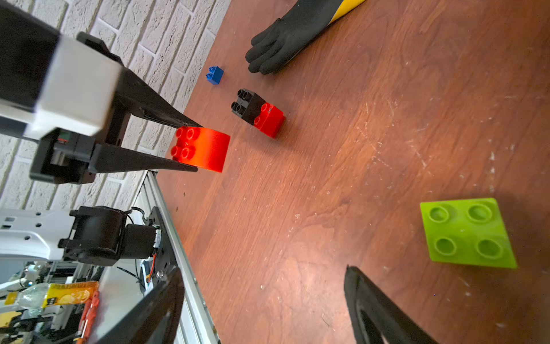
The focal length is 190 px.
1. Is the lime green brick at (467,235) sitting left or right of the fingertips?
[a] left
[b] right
b
